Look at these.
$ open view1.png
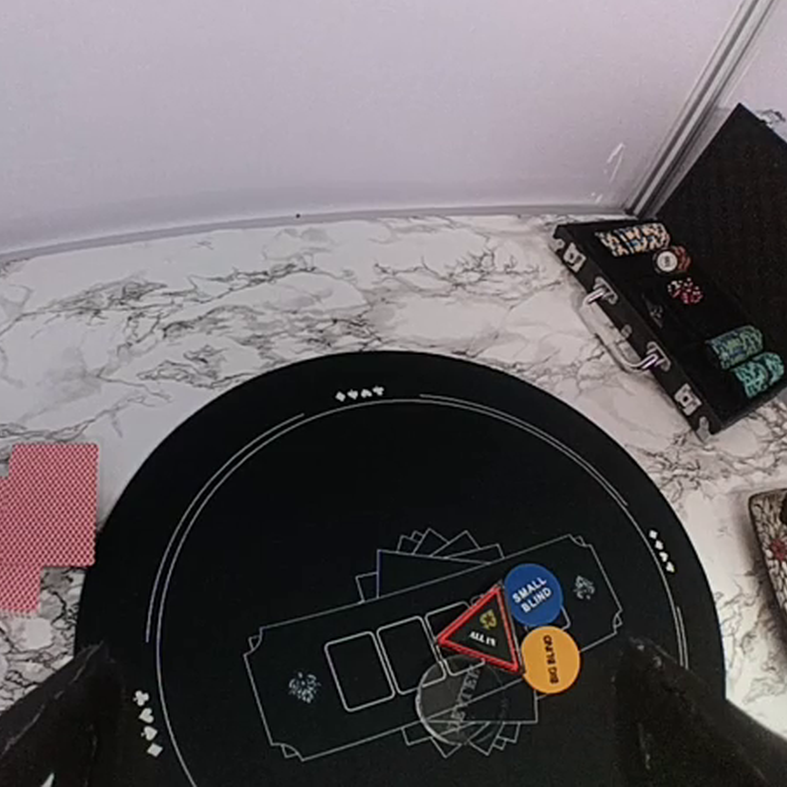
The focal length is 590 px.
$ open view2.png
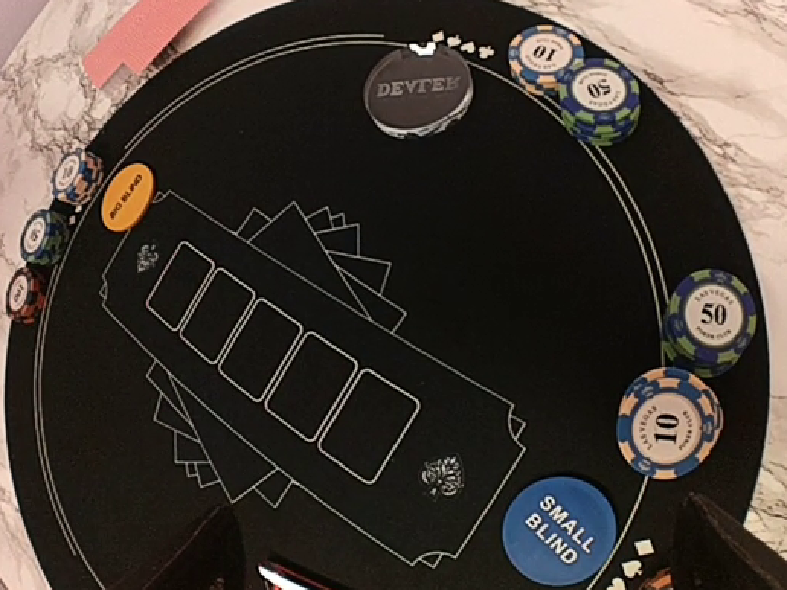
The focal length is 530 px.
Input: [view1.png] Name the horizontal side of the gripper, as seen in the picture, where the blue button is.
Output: Right
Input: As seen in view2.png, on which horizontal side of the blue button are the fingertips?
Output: Left
